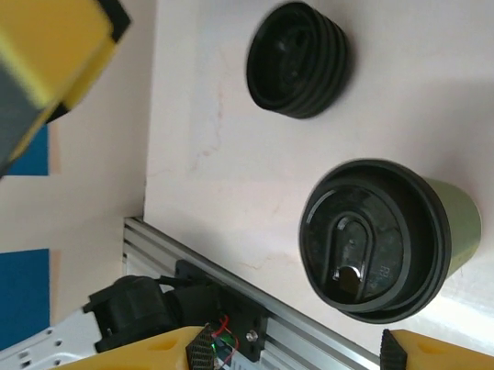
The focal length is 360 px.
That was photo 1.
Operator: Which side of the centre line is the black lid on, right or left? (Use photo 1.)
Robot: Right.
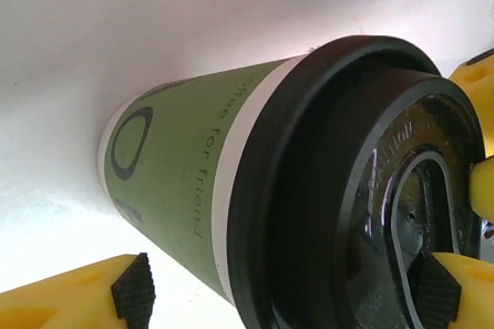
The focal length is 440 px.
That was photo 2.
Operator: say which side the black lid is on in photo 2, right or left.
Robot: Right.
